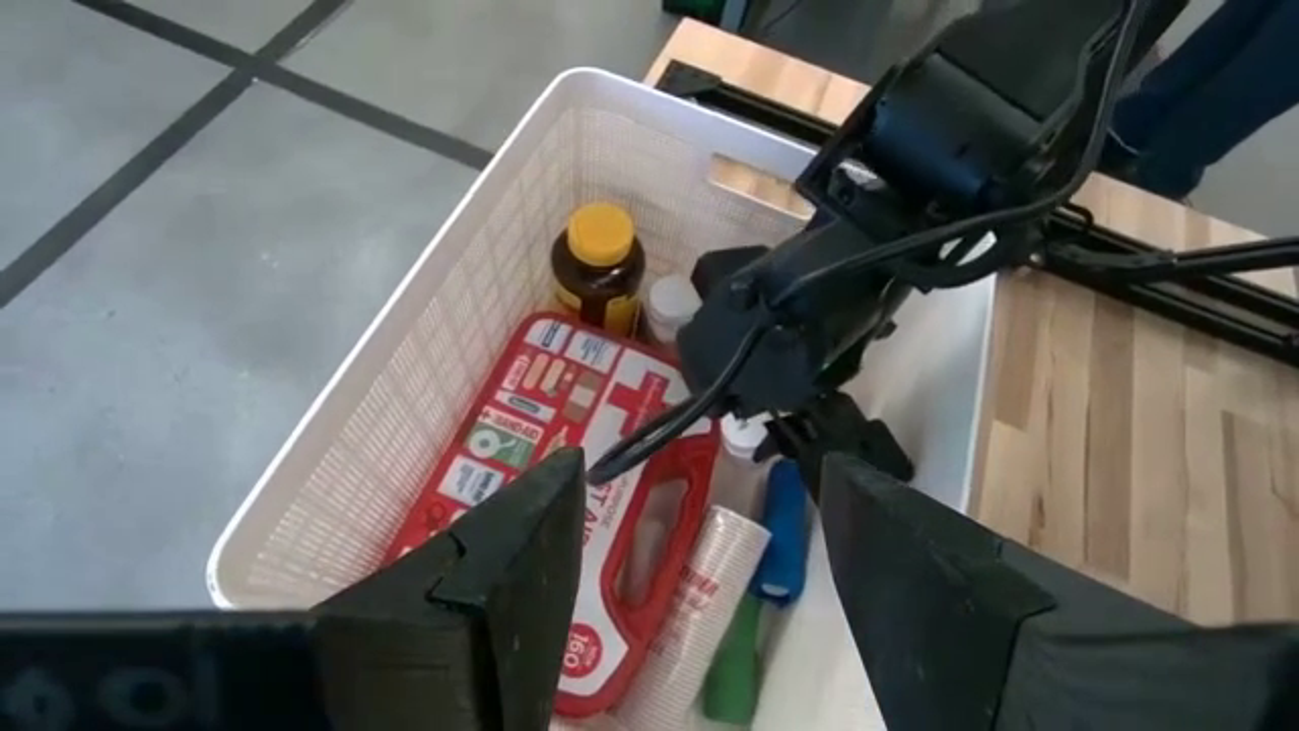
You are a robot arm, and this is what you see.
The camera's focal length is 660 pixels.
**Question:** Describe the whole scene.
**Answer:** A white plastic basket holds a red and white first aid kit, a dark bottle with a yellow cap, white-capped containers, a stack of white cups, and blue and green items. A black robot arm reaches into the basket, while dark gripper jaws show at the bottom of the view. The basket is beside a light wooden surface, with a gray floor marked by dark lines on the other side.

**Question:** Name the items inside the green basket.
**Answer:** The basket is white, not green.

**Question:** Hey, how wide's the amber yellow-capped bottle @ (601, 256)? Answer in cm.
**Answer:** Best guess: 6.6 centimeters.

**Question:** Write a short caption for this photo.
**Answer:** A black robot arm reaches into a white basket of assorted supplies.

